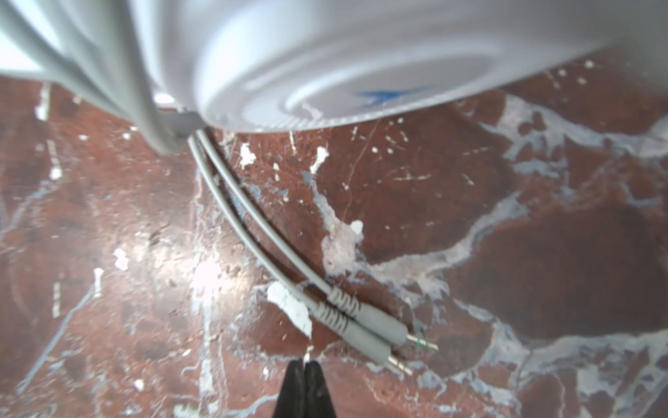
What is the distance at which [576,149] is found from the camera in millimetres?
117

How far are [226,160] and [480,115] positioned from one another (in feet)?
0.320

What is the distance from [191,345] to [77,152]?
0.088 metres

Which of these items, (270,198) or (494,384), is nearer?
(270,198)

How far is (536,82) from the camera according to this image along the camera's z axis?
11.2cm

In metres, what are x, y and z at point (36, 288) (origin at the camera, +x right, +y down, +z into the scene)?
(-0.130, 0.032, 0.105)

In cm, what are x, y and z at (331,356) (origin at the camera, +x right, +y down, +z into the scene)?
(-0.2, 6.0, 12.1)

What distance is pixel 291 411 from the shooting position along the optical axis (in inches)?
2.70

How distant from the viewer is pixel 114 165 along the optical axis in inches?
3.99

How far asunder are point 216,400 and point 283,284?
6.2 cm

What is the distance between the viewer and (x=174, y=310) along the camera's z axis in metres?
0.112

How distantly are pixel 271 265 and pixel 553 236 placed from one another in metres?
0.113

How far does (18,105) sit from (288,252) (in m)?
0.119

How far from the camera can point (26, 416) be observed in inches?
4.44

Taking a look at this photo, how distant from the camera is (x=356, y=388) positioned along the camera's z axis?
4.88 inches

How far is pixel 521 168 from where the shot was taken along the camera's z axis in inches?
4.57

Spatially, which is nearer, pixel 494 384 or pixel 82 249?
pixel 82 249

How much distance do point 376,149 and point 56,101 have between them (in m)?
0.126

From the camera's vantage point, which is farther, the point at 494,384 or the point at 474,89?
the point at 494,384

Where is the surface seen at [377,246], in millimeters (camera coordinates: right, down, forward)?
(17, 14, 115)

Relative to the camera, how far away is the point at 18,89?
9.4 cm
